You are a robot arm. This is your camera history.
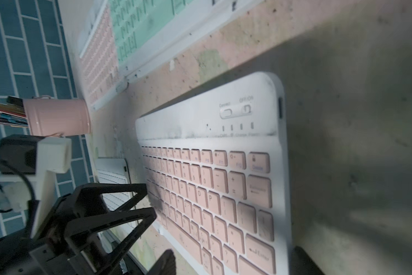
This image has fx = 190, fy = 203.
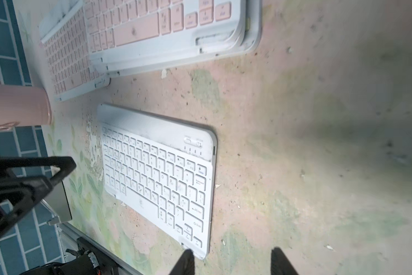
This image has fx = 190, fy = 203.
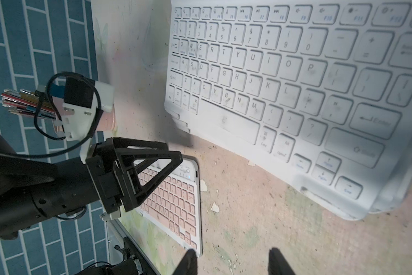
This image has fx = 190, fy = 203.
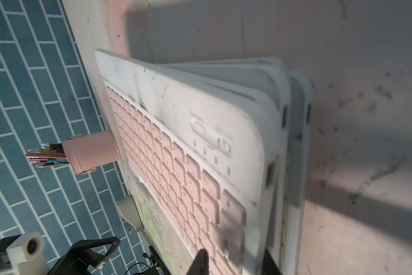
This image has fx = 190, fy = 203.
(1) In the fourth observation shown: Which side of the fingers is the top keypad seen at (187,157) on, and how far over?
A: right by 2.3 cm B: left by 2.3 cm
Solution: B
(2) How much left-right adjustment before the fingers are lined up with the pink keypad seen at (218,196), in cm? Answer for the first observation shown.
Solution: Left by 0.7 cm.
